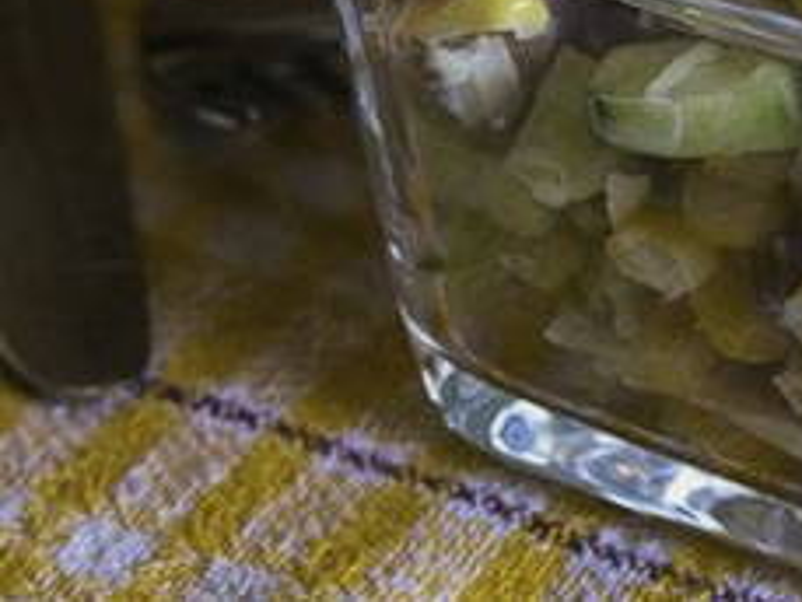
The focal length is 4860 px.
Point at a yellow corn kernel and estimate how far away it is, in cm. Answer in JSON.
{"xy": [478, 8], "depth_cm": 39.0}
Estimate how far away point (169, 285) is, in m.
0.442
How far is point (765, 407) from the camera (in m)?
0.397
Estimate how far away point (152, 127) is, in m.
0.460
